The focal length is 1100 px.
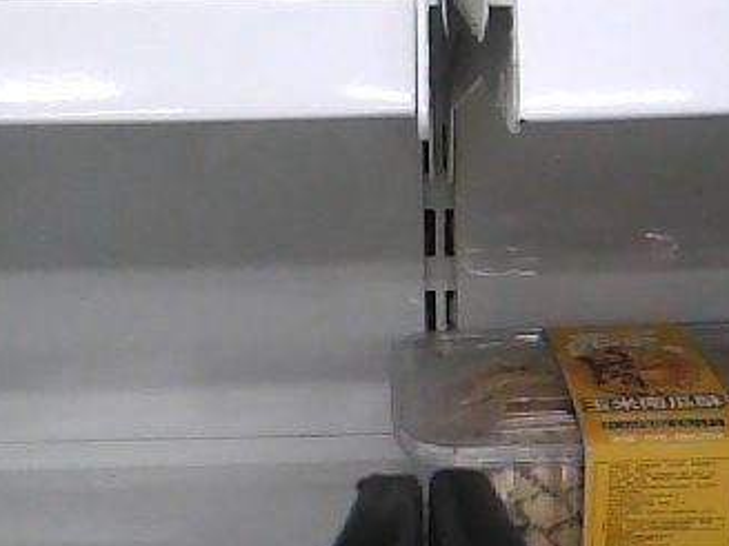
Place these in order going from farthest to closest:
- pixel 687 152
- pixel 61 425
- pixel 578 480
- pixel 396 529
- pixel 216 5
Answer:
pixel 61 425, pixel 687 152, pixel 578 480, pixel 216 5, pixel 396 529

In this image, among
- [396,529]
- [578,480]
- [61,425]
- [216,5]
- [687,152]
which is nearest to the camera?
[396,529]

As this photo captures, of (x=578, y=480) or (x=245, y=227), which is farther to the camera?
(x=245, y=227)

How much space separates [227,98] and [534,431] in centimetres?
28.6

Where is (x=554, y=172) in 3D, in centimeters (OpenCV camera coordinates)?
(10.5, -5.5, 59.8)

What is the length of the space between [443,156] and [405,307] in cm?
9.1

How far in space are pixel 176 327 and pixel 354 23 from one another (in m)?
0.417

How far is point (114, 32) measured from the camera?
0.250 m

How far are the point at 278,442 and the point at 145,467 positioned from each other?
0.082 meters

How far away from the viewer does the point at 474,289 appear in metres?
0.623

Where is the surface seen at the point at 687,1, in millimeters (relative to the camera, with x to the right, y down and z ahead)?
(65, -55, 220)

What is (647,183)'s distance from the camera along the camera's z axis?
59.6 cm

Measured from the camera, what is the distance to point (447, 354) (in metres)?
0.589

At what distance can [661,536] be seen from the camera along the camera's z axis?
49.2 centimetres

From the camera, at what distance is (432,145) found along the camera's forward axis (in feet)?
1.962

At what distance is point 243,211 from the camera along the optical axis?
0.616m

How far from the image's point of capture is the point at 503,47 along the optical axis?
231 mm

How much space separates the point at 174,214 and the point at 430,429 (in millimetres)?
207

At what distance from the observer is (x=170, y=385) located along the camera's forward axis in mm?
652

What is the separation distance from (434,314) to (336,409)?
8.4 cm

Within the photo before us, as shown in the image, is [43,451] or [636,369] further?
[43,451]

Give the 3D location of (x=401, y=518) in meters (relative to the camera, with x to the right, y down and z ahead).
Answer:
(0.004, 0.023, 0.103)

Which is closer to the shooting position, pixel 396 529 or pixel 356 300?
pixel 396 529
